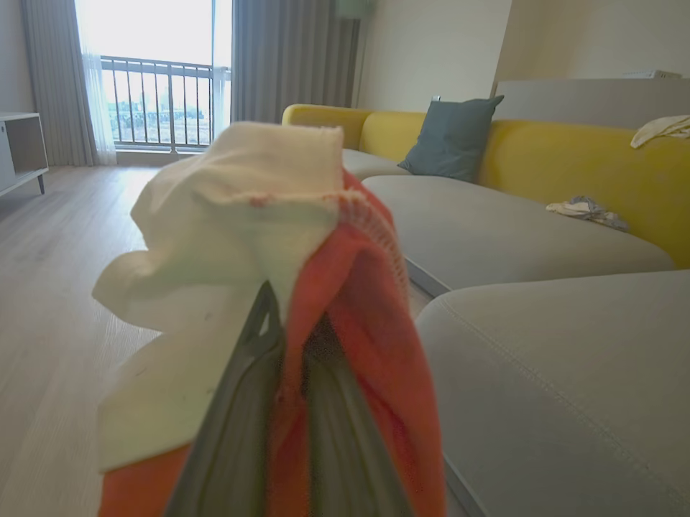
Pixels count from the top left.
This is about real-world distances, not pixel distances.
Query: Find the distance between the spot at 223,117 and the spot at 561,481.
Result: 3.56 m
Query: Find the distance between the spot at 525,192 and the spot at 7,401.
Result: 1.83 m
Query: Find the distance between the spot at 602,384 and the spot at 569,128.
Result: 1.30 m
